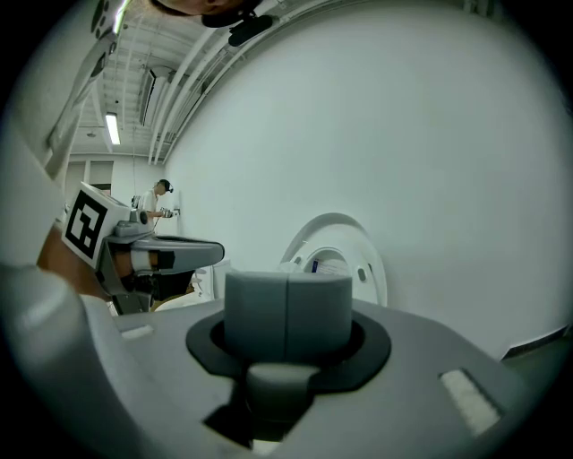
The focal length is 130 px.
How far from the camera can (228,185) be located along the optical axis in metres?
0.927

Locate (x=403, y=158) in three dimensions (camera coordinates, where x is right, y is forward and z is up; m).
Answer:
(0.395, 0.353, 0.237)

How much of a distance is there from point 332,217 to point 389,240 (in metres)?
0.222

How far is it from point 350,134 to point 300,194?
327mm

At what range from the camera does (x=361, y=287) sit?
349mm

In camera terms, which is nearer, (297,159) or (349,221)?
(349,221)

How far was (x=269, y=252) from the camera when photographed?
0.736 metres

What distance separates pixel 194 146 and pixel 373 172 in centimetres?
195.9

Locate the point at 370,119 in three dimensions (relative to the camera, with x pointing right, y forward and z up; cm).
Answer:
(31.2, 39.1, 41.2)

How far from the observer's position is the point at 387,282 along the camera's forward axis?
1.342 feet

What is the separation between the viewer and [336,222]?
1.572 feet

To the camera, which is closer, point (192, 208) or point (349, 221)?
point (349, 221)

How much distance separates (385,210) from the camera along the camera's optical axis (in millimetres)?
411

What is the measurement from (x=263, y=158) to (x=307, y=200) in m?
0.375

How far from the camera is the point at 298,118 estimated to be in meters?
0.559

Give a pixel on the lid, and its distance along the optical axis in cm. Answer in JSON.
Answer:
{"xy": [337, 255], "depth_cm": 45.3}

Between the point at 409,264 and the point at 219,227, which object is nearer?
the point at 409,264

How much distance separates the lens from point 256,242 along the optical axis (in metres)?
0.789
